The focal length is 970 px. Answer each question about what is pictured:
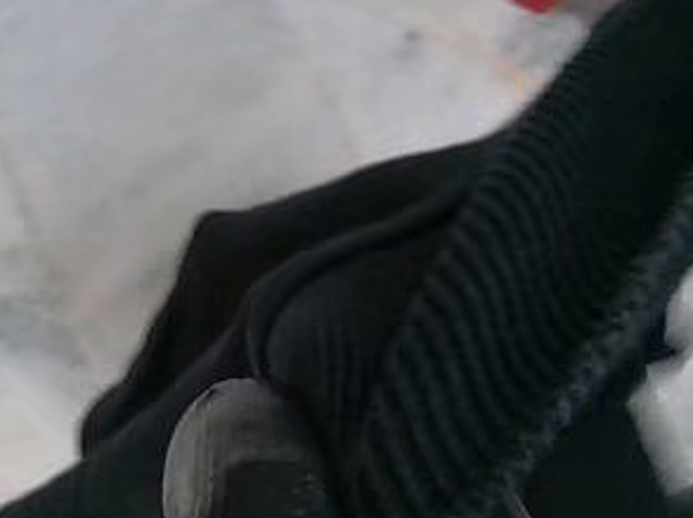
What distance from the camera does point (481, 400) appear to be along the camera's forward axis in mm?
68

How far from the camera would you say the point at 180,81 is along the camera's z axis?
37.79 inches

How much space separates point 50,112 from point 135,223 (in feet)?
0.46

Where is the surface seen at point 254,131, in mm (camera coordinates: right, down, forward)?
(-92, -124, 956)

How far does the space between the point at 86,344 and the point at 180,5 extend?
14.97 inches

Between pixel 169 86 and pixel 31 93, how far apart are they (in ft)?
0.44

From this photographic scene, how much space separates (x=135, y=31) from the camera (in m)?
0.97

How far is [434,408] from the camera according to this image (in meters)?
0.07

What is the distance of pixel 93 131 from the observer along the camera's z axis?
91.4 centimetres

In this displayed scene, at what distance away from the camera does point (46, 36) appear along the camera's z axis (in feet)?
3.10

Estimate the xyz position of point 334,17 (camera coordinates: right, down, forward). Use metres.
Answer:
(-0.014, -0.251, 1.040)

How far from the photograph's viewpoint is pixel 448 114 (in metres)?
1.03

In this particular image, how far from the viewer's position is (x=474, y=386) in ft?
0.22

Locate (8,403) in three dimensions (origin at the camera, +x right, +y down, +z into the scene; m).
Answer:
(-0.285, 0.121, 0.779)

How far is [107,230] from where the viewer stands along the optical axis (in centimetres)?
87.4

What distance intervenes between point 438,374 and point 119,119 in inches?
35.31
